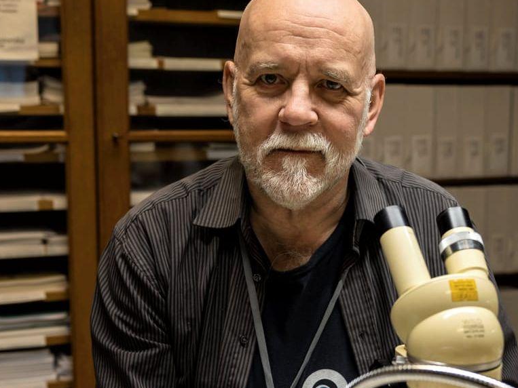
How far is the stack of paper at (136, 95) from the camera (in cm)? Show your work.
Edge pixels: (136, 80), (136, 113)
Real size ≈ 10.2 cm
Size in the image = 113 - 80 = 33 px
Focal length ≈ 850 px
Depth = focal length * real size / size in the image = 850 * 10.2 / 33 = 262.7 cm
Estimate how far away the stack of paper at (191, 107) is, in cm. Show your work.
Edge pixels: (148, 105), (225, 105)
Real size ≈ 24.7 cm
Size in the image = 225 - 148 = 77 px
Depth = focal length * real size / size in the image = 850 * 24.7 / 77 = 272.7 cm
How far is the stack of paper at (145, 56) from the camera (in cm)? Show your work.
Edge pixels: (127, 61), (158, 61)
Real size ≈ 9.4 cm
Size in the image = 158 - 127 = 31 px
Depth = focal length * real size / size in the image = 850 * 9.4 / 31 = 257.7 cm
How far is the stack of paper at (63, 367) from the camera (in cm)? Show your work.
Edge pixels: (63, 353), (63, 379)
Real size ≈ 8.2 cm
Size in the image = 379 - 353 = 26 px
Depth = focal length * real size / size in the image = 850 * 8.2 / 26 = 268.1 cm
